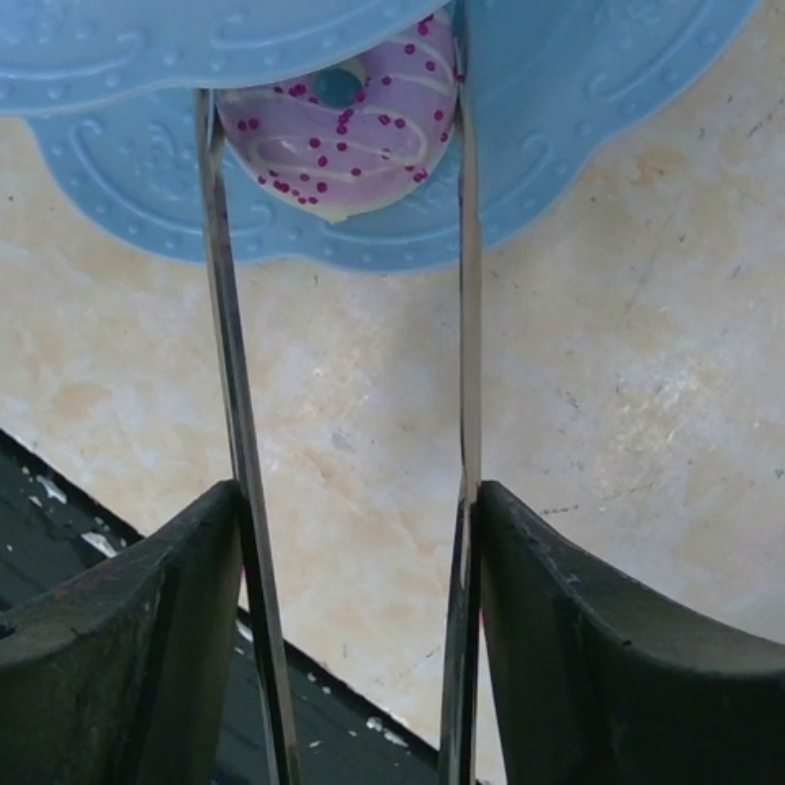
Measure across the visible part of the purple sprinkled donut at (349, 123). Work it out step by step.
Actual size ≈ 5.6 cm
Opposite edges: (247, 172), (457, 89)
Size in the image = √((457 - 247)² + (172 - 89)²) = 226 px
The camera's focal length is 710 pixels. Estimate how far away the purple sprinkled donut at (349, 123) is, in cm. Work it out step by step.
Depth = focal length × actual size / size in the image = 710 × 5.6 / 226 = 17.6 cm
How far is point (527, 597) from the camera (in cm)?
10.4
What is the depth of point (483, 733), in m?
0.26
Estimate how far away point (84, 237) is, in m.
0.25
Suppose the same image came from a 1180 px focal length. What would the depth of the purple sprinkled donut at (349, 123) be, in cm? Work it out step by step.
Depth = focal length × actual size / size in the image = 1180 × 5.6 / 226 = 29.2 cm
